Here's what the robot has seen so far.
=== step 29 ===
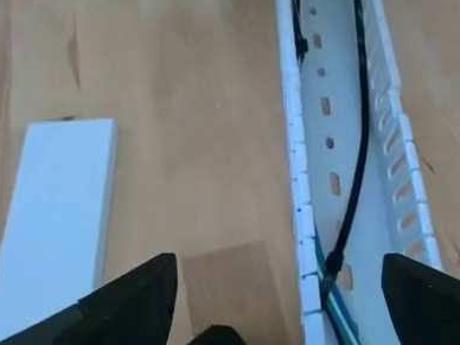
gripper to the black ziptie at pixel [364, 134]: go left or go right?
right
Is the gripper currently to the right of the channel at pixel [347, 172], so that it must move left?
No.
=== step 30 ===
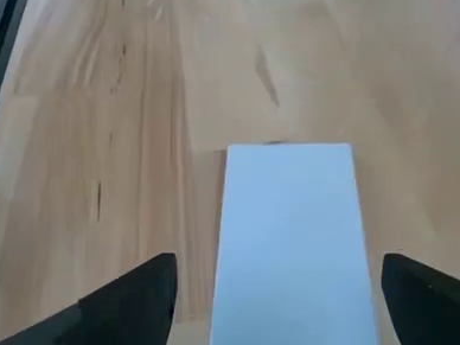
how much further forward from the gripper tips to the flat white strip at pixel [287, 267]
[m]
0.018
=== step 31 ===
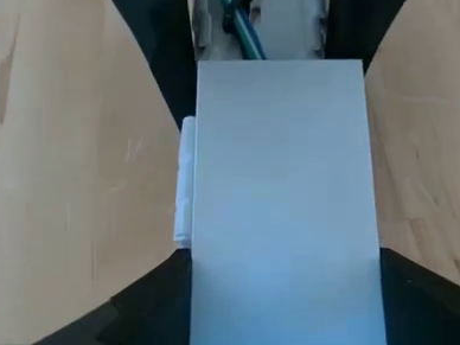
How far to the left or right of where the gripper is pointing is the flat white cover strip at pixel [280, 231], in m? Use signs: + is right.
-0.003
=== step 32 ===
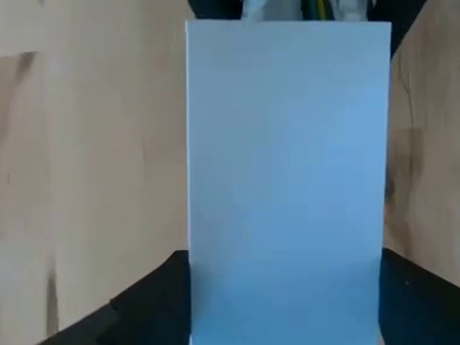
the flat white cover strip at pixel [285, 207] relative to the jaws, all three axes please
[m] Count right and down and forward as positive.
-0.002, -0.023, -0.010
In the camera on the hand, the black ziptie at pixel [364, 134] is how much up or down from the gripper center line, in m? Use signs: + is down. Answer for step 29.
-0.018
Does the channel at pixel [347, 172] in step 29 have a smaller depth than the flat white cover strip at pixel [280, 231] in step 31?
No.
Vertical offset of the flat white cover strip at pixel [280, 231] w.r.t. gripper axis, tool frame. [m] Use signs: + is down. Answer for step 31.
-0.016
